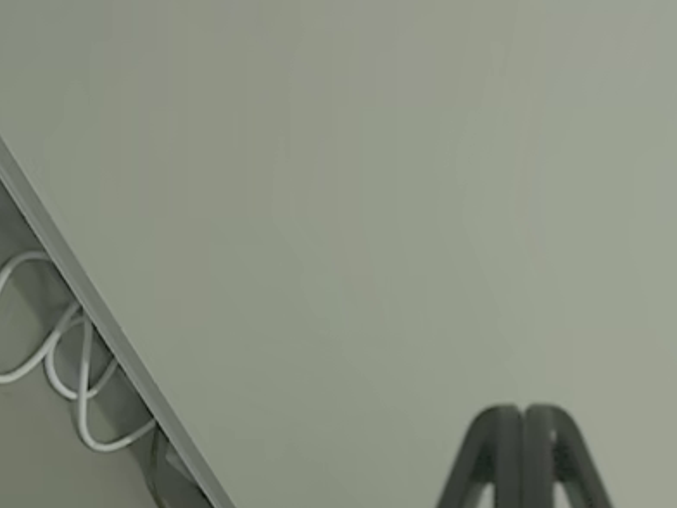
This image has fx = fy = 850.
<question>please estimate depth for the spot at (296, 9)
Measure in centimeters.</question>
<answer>~62.6 cm.</answer>
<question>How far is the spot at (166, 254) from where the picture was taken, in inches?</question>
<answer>~29.0 in.</answer>
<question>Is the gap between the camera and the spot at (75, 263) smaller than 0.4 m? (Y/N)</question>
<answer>N.</answer>
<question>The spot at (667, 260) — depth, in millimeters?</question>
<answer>~637 mm.</answer>
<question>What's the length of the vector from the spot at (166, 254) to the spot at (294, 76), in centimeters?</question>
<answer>~18.8 cm.</answer>
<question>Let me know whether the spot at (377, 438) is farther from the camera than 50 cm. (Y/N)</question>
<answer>Y.</answer>
